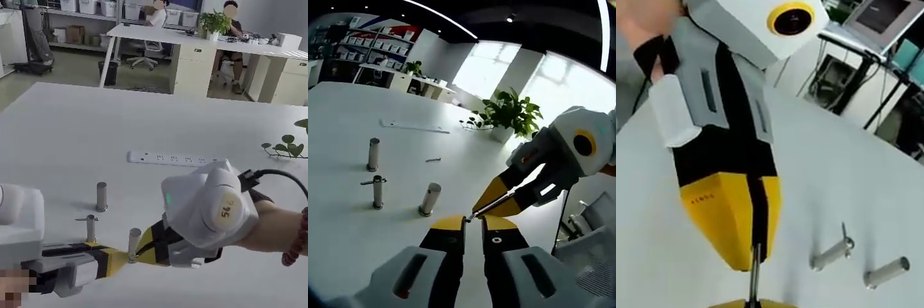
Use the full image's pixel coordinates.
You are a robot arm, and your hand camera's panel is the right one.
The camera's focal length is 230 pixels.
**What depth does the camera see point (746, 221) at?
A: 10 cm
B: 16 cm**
A

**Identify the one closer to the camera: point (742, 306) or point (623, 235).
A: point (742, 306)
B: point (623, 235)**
A

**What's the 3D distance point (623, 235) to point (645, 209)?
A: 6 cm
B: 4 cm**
B

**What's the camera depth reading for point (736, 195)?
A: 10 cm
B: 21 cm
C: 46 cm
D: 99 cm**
A

